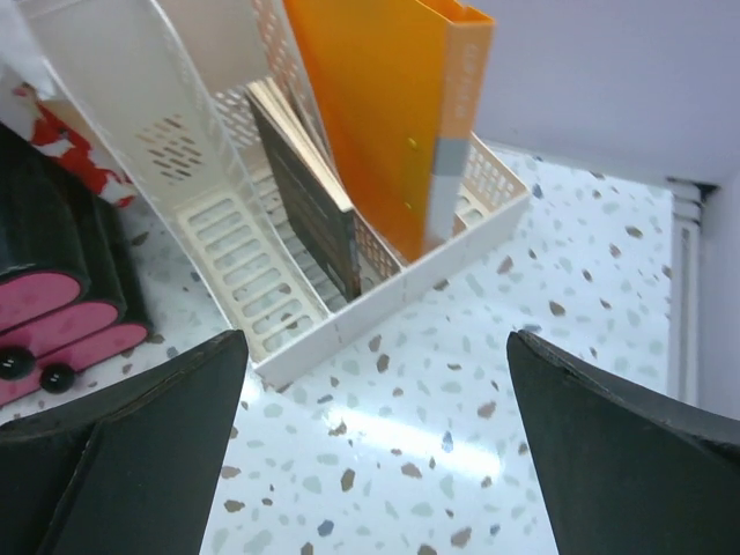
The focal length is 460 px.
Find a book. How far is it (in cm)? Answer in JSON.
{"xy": [319, 208], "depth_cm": 35.8}
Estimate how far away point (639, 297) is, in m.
0.512
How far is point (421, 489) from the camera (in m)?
0.431
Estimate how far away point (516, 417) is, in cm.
45.8
